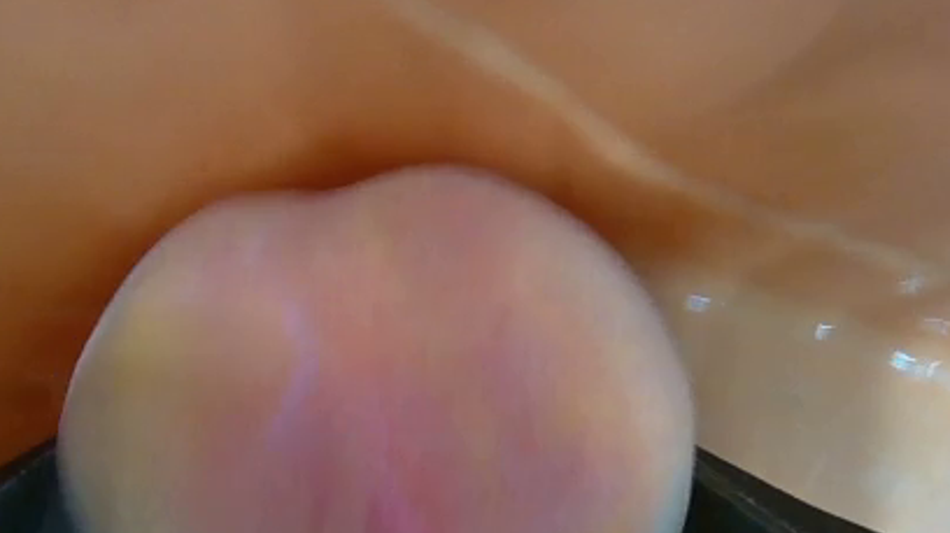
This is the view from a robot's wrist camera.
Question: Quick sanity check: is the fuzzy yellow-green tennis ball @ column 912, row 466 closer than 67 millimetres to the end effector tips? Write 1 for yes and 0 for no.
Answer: I don't see a fuzzy yellow-green tennis ball.

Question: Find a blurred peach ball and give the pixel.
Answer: column 383, row 482

